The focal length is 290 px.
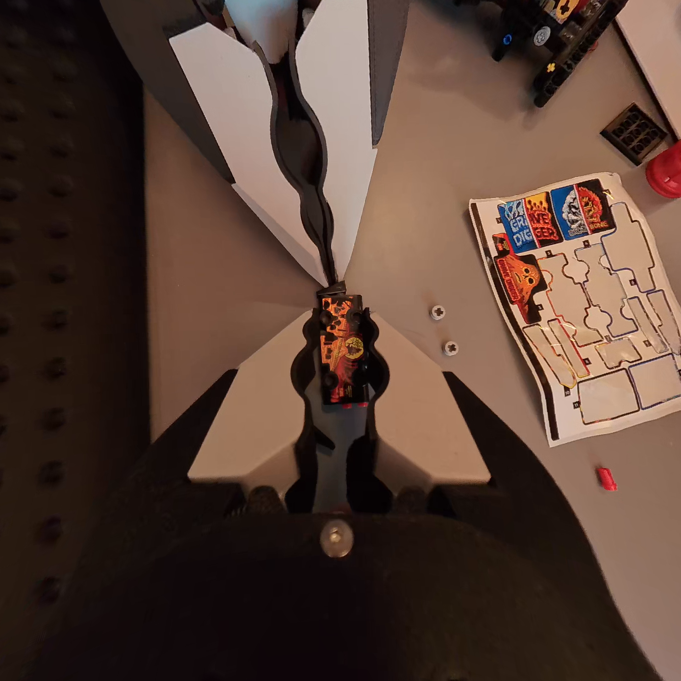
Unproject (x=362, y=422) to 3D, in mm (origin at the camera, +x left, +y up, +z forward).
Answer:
(-11, -43, 148)

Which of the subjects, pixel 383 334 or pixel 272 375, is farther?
pixel 383 334

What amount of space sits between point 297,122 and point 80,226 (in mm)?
131

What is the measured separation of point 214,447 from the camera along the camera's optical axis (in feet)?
0.225

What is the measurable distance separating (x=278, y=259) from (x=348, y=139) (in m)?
0.071

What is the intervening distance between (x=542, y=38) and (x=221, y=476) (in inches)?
11.00

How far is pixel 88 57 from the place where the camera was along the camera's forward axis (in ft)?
0.497

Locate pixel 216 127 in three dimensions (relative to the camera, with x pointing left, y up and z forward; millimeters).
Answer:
(44, 75, 101)

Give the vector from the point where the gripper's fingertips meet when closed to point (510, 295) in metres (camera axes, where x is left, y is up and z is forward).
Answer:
(-0.096, 0.011, 0.010)

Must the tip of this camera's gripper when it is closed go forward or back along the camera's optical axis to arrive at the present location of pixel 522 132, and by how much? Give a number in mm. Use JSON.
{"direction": "forward", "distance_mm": 30}

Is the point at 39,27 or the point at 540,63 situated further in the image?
the point at 540,63

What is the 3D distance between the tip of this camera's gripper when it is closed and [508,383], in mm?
99

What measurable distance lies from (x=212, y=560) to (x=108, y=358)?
12.4 cm

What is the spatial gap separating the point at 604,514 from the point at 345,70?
0.754ft

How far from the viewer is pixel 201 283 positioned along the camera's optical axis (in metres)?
0.155

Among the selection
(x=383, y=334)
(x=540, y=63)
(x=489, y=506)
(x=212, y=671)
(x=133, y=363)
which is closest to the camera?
(x=212, y=671)

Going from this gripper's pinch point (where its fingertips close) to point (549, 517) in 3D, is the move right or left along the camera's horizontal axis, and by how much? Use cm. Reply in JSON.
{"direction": "right", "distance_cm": 4.1}

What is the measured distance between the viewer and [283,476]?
6.9 cm

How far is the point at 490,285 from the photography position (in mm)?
164

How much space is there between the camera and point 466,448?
6.9 centimetres

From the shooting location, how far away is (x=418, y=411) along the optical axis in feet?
0.259

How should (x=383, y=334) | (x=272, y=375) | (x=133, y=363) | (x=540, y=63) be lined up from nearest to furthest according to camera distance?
(x=272, y=375) → (x=383, y=334) → (x=133, y=363) → (x=540, y=63)

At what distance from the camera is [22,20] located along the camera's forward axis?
5.91 inches

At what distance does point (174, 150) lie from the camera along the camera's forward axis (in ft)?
0.547

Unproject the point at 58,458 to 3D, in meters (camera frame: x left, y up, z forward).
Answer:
(0.117, -0.049, 0.119)

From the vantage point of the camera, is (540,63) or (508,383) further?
(540,63)

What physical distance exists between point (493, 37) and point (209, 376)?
285 millimetres
